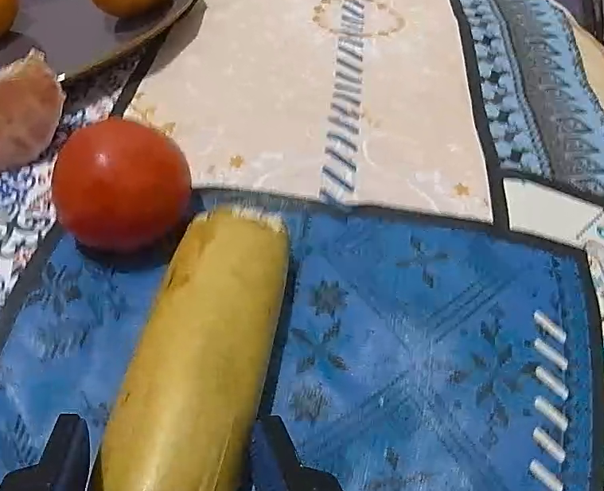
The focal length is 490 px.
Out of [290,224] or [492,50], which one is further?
[492,50]

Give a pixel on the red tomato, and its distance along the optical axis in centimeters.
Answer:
(119,181), 14.8 centimeters

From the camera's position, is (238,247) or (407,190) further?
(407,190)

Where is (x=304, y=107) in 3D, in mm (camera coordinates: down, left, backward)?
(-62, -3, -218)

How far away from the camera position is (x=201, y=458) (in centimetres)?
10.3

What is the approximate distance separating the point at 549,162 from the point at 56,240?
8.46 inches

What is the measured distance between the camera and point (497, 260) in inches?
6.74

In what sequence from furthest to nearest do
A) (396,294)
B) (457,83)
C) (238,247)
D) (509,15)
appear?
(509,15), (457,83), (396,294), (238,247)

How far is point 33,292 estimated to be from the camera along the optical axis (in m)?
0.154

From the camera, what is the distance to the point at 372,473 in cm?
12.8

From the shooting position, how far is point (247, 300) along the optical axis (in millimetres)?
131

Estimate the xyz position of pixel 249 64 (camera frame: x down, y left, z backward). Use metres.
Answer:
(-0.092, 0.022, -0.238)

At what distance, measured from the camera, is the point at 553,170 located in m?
0.203

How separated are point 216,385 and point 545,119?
0.691ft

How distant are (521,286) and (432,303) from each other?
0.122 feet

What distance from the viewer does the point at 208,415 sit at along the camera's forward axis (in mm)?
109

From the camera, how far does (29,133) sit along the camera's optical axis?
0.187m

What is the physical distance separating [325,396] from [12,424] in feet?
0.319
